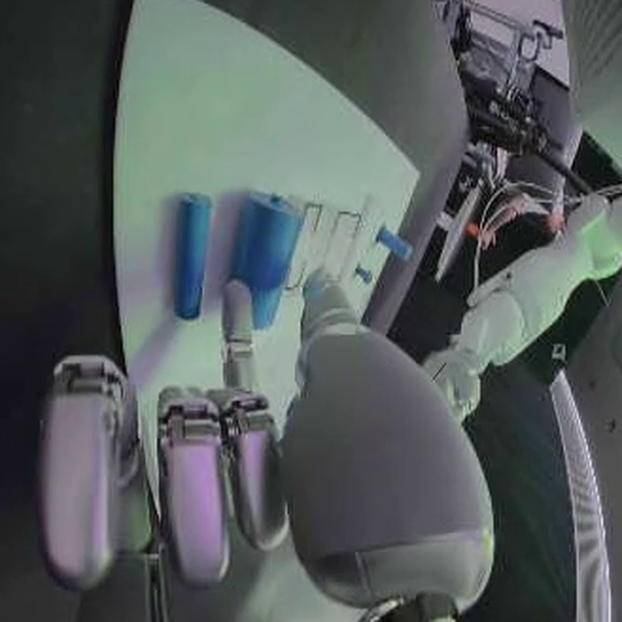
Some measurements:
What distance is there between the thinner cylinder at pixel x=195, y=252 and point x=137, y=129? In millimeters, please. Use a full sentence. The thinner cylinder at pixel x=195, y=252 and point x=137, y=129 are 50 millimeters apart.
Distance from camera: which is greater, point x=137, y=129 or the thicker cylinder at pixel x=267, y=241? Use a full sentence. Measured from the camera, the farther of point x=137, y=129 and the thicker cylinder at pixel x=267, y=241 is the thicker cylinder at pixel x=267, y=241.
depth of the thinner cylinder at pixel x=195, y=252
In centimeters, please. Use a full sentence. Along the camera's viewing axis, the thinner cylinder at pixel x=195, y=252 is 10.6 centimeters out.
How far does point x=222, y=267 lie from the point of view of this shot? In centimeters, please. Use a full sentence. Relative to the camera, point x=222, y=267 sits at a depth of 14.8 centimeters.
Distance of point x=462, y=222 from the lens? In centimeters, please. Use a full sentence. In this image, the depth of point x=462, y=222 is roughly 141.9 centimeters.
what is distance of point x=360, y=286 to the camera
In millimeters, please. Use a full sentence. Along the camera's viewing axis, point x=360, y=286 is 350 millimeters out.
